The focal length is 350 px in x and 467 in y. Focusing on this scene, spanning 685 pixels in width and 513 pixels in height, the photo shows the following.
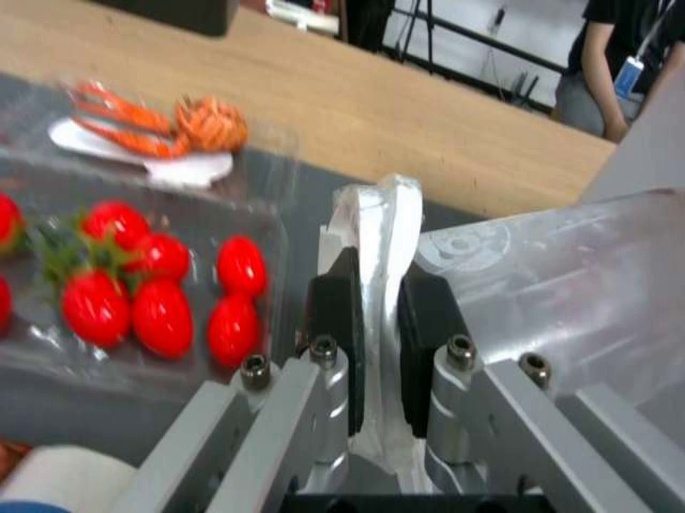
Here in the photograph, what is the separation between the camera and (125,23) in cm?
34.6

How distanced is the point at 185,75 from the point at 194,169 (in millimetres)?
125

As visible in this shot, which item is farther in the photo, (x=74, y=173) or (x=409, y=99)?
(x=409, y=99)

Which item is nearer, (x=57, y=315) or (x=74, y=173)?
(x=57, y=315)

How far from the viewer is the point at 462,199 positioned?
33.1 cm

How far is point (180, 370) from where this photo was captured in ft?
0.57

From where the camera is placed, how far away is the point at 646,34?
1.40m

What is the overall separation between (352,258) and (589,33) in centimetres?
180.8

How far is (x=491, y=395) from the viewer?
75mm

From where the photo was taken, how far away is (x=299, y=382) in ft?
0.25

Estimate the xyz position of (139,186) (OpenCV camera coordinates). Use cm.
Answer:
(-12.6, -3.3, 21.3)

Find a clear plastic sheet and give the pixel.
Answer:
[571, 284]

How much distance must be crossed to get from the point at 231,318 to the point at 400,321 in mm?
96

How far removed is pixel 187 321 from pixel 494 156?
0.36 metres

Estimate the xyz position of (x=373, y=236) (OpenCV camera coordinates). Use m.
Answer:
(0.011, -0.005, 0.123)

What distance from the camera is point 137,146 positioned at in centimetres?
22.8

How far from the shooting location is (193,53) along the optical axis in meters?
0.35

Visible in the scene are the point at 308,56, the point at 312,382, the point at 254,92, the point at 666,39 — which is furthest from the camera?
the point at 666,39
